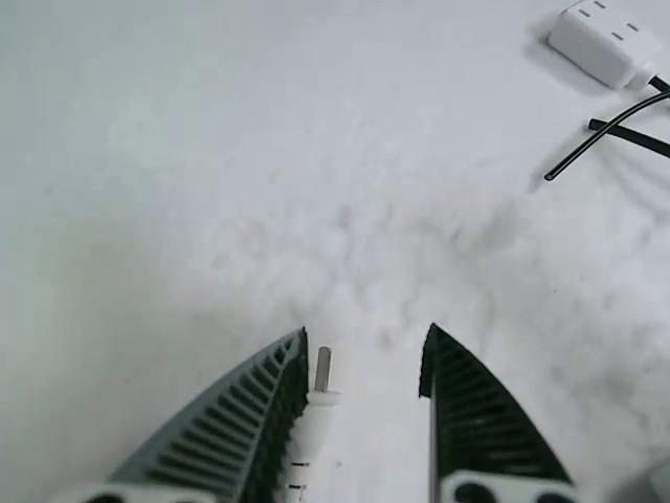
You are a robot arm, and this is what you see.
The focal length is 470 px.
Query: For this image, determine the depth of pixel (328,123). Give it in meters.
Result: 0.208 meters
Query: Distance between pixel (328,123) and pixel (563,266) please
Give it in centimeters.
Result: 11.1 centimeters
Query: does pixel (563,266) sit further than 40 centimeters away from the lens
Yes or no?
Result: no
